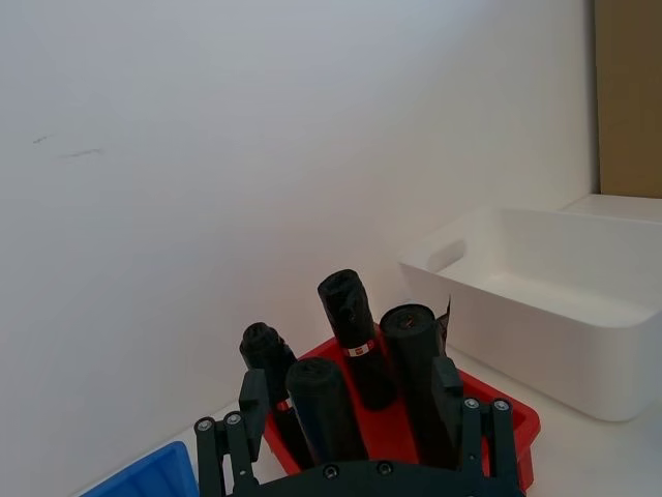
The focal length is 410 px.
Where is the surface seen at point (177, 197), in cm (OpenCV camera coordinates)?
(-17.6, -5.1, 45.9)

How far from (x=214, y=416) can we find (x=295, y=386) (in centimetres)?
30.6

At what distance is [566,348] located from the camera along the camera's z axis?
1.144 ft

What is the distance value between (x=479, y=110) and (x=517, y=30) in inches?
6.03

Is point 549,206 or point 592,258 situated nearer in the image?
point 592,258

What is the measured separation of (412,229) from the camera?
0.64 metres

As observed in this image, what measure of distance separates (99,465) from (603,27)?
1.03 m

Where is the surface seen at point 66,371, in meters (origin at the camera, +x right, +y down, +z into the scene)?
(-0.285, 0.137, 0.432)

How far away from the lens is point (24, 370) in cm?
41.2

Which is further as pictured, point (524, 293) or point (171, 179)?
point (524, 293)

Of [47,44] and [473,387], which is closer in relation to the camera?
[473,387]

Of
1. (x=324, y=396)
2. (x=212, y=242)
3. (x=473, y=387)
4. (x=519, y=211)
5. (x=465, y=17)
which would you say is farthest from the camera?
(x=465, y=17)

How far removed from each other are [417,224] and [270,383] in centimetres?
37.0

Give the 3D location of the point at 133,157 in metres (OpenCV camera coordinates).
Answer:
(-0.212, -0.090, 0.431)

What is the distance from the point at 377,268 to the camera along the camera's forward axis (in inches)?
24.24

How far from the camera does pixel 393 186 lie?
23.75 inches

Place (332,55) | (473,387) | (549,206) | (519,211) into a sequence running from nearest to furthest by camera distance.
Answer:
(473,387)
(332,55)
(519,211)
(549,206)

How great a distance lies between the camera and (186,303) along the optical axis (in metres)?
0.48

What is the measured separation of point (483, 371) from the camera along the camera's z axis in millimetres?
462

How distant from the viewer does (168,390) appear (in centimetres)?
49.1

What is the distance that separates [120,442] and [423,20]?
26.59 inches

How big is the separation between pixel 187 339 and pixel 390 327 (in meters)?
0.29

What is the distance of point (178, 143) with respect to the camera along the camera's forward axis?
0.45m
